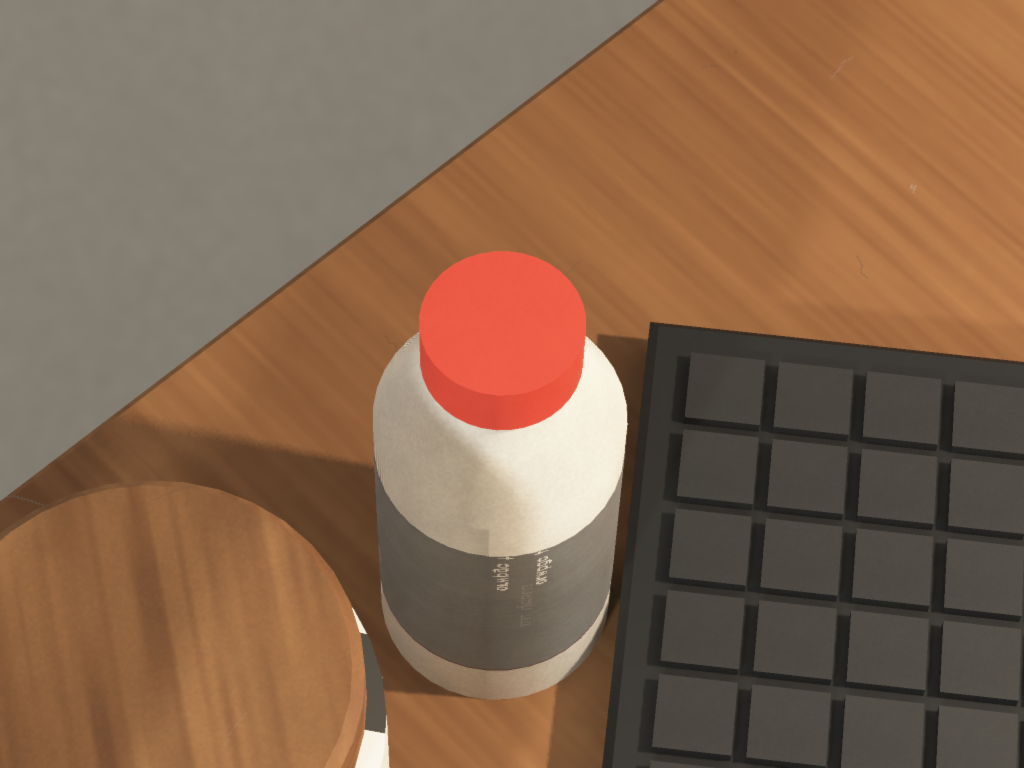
<question>Checking: how far is the bottle at <498, 480> from my camera right now?
Options: 0.554 m | 2.059 m | 1.068 m</question>
<answer>0.554 m</answer>
<question>What depth would a depth sensor at the camera report for pixel <259, 529>?
Options: 0.262 m | 0.137 m | 0.500 m | 0.072 m</question>
<answer>0.500 m</answer>
<question>what is distance of pixel <341, 704> to the camera
Options: 0.346 m | 0.679 m | 0.485 m</question>
<answer>0.485 m</answer>
<question>Work out how far pixel <2, 187> is from the camera's viewpoint.
Options: 1.516 m | 0.693 m</question>
<answer>1.516 m</answer>
